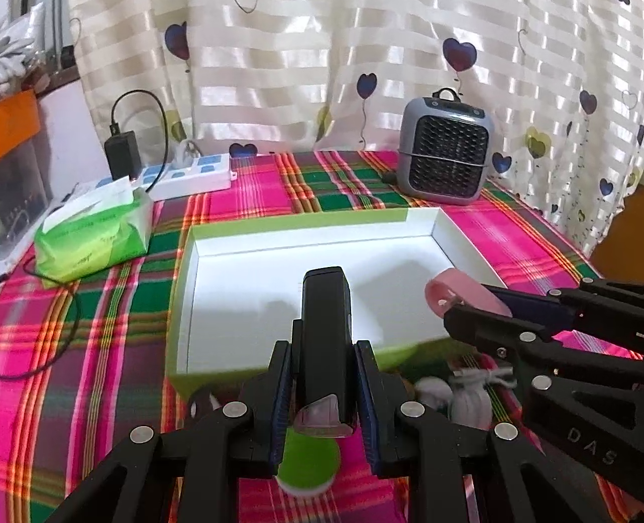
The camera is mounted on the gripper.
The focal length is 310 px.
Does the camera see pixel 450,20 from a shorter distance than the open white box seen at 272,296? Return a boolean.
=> false
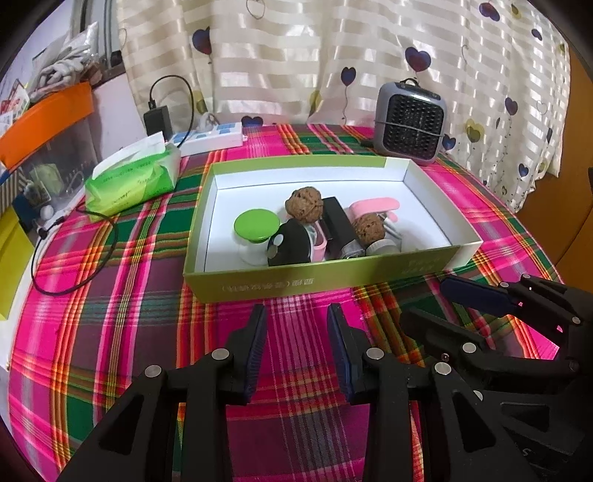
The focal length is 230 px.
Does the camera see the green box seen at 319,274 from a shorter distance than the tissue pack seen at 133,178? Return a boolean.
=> true
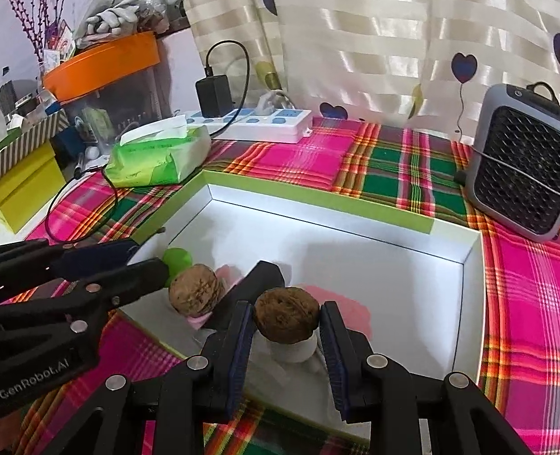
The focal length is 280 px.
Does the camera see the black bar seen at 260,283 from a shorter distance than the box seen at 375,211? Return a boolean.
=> true
